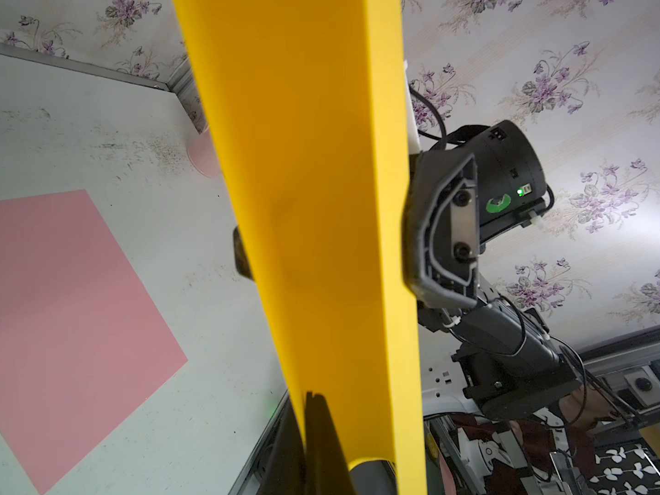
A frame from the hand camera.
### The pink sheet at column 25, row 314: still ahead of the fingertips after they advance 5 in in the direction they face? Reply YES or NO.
YES.

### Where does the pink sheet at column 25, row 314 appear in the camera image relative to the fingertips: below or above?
Above.

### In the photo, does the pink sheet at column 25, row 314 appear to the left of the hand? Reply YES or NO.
YES.

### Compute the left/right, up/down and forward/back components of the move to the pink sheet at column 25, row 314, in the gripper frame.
Left: 12.8 in, then down: 5.9 in, then forward: 8.4 in.

